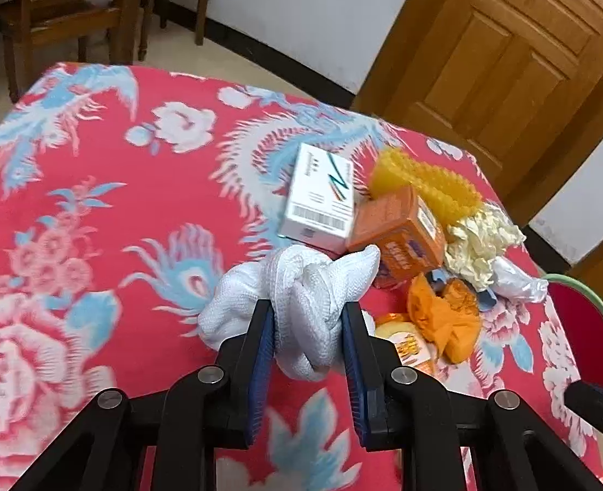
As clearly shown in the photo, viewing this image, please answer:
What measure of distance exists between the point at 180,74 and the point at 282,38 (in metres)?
1.372

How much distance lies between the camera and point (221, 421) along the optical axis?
0.221ft

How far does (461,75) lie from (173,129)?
4.844ft

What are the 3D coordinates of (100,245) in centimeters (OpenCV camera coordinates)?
(-12.3, 0.2, 18.1)

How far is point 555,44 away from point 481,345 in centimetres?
149.0

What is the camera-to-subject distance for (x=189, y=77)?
12.59 inches

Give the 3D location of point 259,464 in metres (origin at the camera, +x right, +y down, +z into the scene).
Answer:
(-0.021, 0.110, 0.142)

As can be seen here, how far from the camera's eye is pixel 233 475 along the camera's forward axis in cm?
13.5

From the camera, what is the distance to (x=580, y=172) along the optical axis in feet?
3.346

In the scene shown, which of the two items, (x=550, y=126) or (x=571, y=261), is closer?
(x=550, y=126)

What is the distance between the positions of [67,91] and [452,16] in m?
1.522

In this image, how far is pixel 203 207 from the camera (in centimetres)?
22.6

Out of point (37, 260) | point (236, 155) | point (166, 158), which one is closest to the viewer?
point (37, 260)

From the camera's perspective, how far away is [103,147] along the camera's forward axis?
0.225 m

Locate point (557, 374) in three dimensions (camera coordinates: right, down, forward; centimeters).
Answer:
(24.6, 13.1, 24.0)

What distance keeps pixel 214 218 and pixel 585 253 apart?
1.691 meters

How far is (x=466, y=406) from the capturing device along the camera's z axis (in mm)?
69

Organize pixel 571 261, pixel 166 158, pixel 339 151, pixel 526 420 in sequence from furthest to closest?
1. pixel 571 261
2. pixel 339 151
3. pixel 166 158
4. pixel 526 420

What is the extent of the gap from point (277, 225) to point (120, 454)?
0.644 ft

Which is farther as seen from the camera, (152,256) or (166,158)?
(166,158)

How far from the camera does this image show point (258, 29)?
1.445 meters

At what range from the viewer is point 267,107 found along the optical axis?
0.330 metres

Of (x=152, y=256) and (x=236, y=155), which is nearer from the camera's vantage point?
(x=152, y=256)
